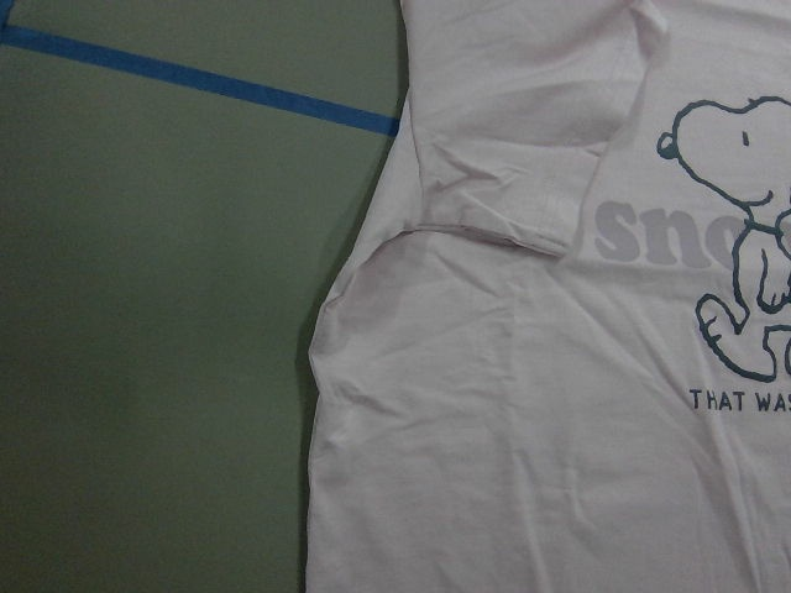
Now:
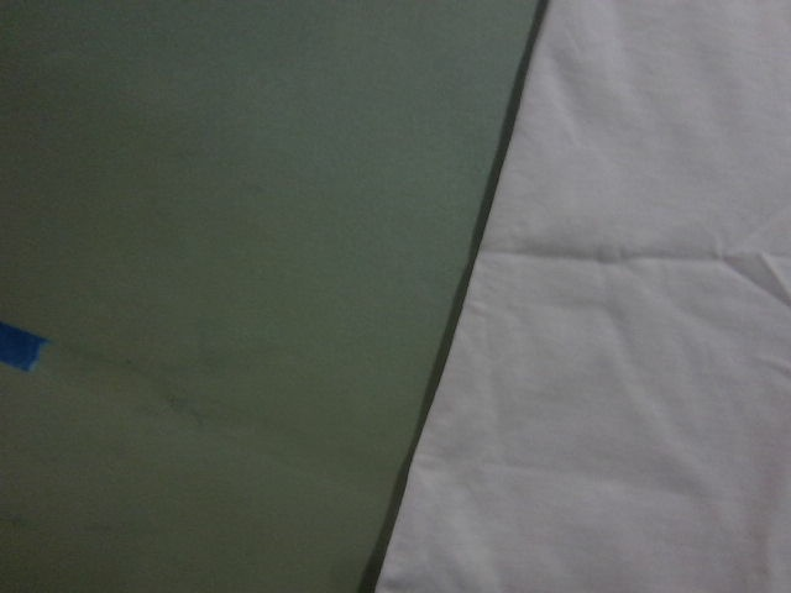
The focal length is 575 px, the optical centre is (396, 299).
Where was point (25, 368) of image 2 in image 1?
out of view
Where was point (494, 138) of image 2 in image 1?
out of view
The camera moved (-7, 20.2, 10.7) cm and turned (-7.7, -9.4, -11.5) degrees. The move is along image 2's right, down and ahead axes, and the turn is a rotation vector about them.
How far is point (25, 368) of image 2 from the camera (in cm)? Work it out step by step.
Same point in image 1: out of view, so can't triangulate
Estimated depth ≈ 15.6 cm
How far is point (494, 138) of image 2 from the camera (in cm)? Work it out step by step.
Same point in image 1: out of view, so can't triangulate
Estimated depth ≈ 16.4 cm
